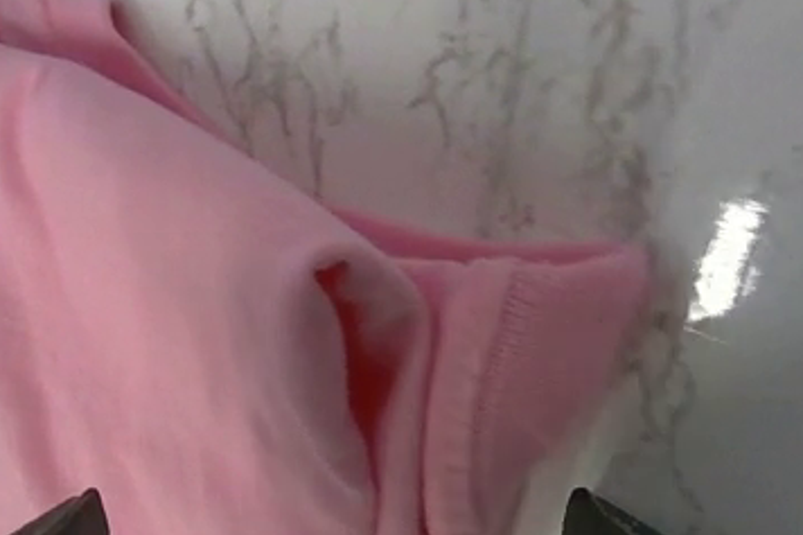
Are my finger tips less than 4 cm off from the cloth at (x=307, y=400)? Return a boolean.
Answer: true
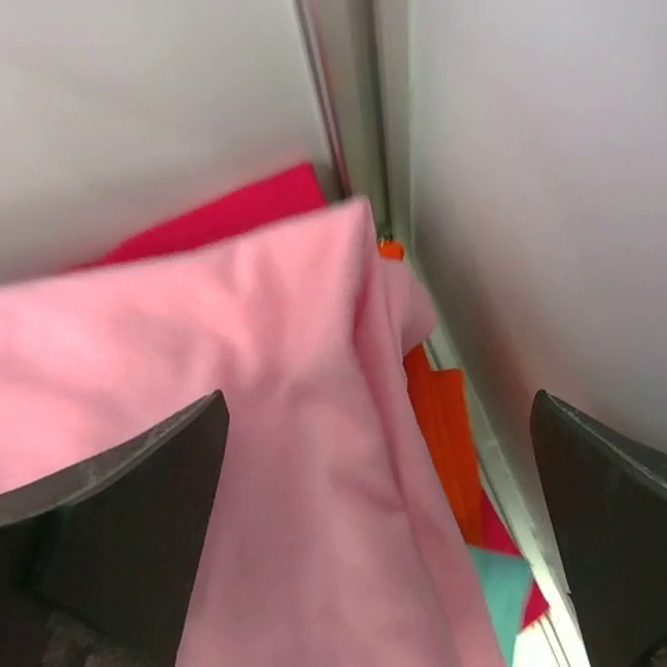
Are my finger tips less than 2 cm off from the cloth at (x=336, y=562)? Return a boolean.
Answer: false
